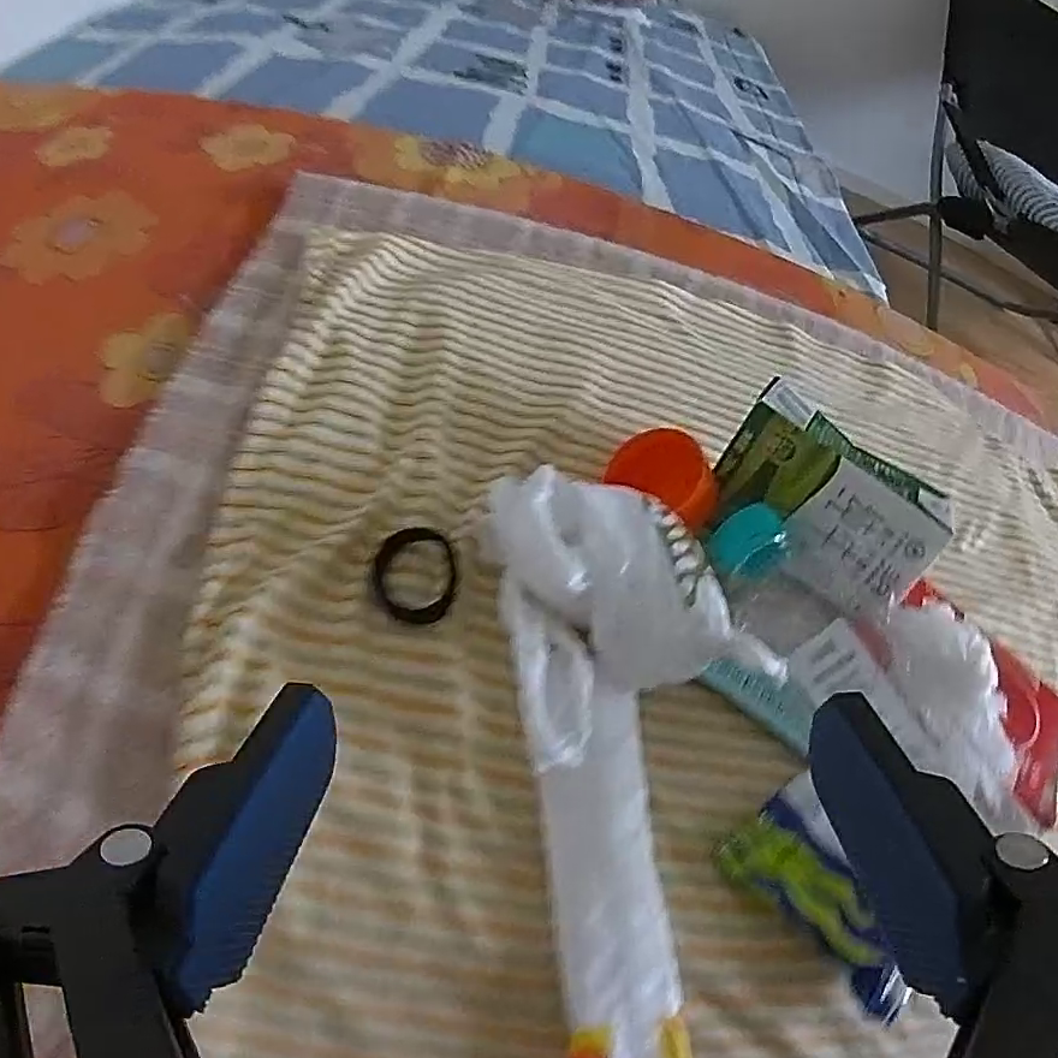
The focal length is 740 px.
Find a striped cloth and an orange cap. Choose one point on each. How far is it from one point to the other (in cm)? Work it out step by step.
Striped cloth: pixel (385, 1054), depth ≈ 17.2 cm
Orange cap: pixel (659, 463), depth ≈ 30.9 cm
Gap across the image ≈ 20.4 cm
Depth gap = 30.9 − 17.2 = 13.7 cm
Straight-line distance = √(gap across the image² + depth gap²) = √(20.4² + 13.7²) = 24.6 cm
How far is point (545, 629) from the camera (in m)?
0.25
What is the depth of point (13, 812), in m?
0.17
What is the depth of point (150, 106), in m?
0.47
